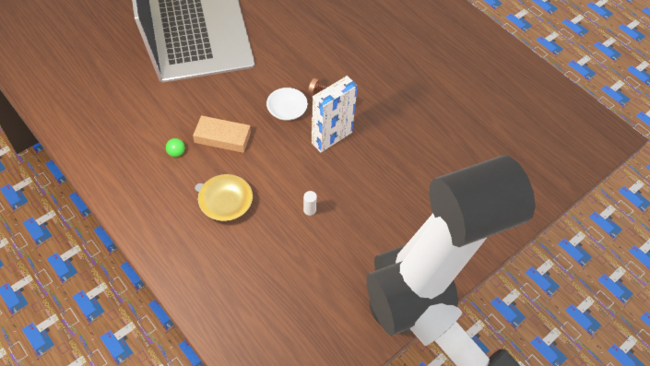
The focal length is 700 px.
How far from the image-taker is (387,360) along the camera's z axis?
1377mm

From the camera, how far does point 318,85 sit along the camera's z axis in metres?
1.712

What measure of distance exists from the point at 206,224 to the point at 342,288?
1.082 ft

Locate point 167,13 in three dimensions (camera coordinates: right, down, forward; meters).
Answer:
(-0.421, -0.452, 1.848)

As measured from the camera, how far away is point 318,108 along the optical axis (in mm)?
1516

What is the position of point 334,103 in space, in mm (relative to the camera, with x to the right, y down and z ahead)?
(20, -173, 1514)

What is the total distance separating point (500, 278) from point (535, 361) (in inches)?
11.53

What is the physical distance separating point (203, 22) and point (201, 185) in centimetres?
50.5

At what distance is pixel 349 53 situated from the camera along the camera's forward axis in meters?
1.812

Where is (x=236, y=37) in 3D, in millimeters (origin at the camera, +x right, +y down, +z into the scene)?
(-231, -381, 1811)

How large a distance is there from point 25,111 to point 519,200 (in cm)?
125.8

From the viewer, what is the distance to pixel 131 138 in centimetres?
163.9

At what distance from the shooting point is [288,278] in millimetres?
1462

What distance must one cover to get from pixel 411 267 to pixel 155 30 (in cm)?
112.8

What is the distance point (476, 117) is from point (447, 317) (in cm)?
82.2

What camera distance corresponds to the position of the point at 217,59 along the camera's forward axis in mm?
1767

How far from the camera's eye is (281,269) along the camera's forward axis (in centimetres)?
147.3

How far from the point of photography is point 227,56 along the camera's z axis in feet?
5.818
